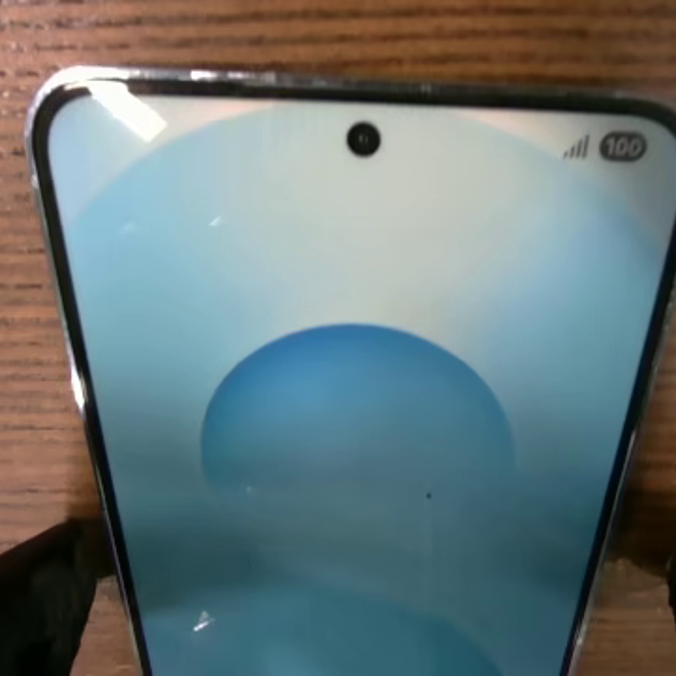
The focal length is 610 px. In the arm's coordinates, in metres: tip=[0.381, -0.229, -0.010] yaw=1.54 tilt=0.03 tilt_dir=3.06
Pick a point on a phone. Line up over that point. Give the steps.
Phone: pixel (368, 261)
Where the gripper would land: (381, 555)
Error right in the picture: about -0.002 m
Error up in the picture: about 0.049 m
Picture right, in the arm's axes = (cos(yaw), sin(yaw)) = (cos(1.54), sin(1.54)) = (0.031, 1.000)
Picture up, in the arm's axes = (-sin(yaw), cos(yaw)) = (-1.000, 0.031)
Move = error right * picture right + error up * picture up = -0.002 * (0.031, 1.000) + 0.049 * (-1.000, 0.031) = (-0.049, 0.000) m
Target = tip + move = (0.381, -0.229) + (-0.049, 0.000) = (0.332, -0.229) m
Distance to move = sqrt((-0.049)^2 + 0.000^2) = 0.049 m
Lined up before the move (within 0.02 m)? 0.049 >= 0.02, so no
